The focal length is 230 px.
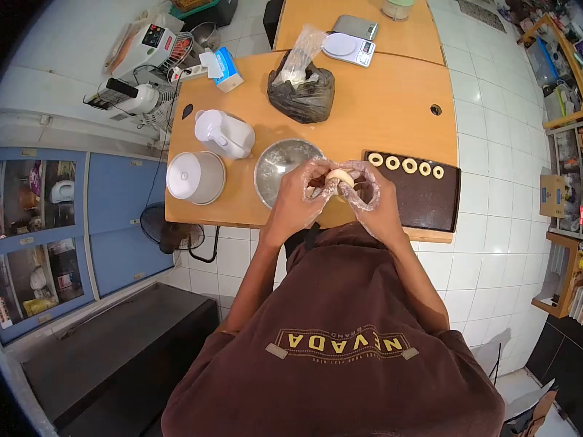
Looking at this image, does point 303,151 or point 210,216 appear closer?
point 303,151

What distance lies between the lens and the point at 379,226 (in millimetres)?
328

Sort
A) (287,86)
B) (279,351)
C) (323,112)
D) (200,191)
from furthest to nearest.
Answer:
(200,191), (323,112), (287,86), (279,351)

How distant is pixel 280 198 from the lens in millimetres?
349

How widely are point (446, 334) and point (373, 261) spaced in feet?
0.661

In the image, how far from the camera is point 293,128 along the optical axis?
0.763 m

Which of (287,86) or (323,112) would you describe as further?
(323,112)

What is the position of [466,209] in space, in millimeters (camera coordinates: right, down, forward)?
(1223, -77, 1226)

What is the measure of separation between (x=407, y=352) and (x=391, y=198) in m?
0.226

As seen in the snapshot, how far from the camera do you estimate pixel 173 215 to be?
90.3cm

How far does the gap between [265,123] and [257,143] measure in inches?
3.29

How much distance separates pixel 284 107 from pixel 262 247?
55.7 cm

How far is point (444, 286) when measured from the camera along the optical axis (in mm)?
1300

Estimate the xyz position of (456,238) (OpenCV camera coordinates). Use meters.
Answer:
(1.157, 0.130, 1.270)

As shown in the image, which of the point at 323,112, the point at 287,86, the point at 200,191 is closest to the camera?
the point at 287,86

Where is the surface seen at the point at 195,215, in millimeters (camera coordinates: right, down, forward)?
(-409, -14, 889)

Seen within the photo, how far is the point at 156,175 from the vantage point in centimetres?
123.1

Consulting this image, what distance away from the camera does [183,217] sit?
89.7cm

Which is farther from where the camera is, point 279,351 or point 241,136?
point 241,136

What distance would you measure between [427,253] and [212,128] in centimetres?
147.4

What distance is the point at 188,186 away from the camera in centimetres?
73.1

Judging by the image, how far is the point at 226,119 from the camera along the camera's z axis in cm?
60.8

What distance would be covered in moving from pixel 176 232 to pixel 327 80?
4.375 ft
